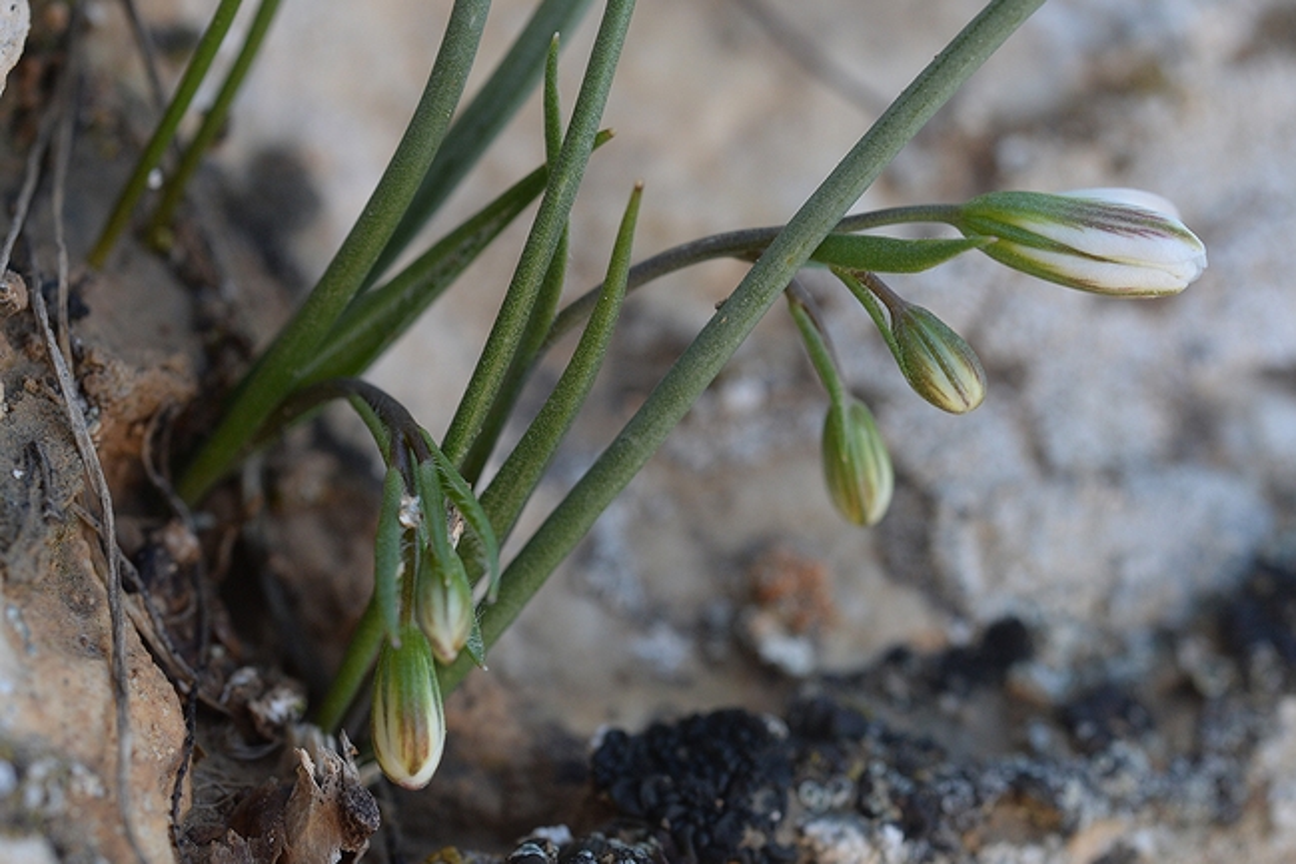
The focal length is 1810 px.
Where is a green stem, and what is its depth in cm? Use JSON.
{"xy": [735, 248], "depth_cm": 9.5}
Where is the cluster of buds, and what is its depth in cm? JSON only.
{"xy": [941, 354], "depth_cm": 9.3}
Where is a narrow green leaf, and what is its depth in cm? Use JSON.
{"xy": [540, 306], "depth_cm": 9.7}
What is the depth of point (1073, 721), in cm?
12.3
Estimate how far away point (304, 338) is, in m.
0.101
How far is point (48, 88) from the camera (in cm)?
11.8
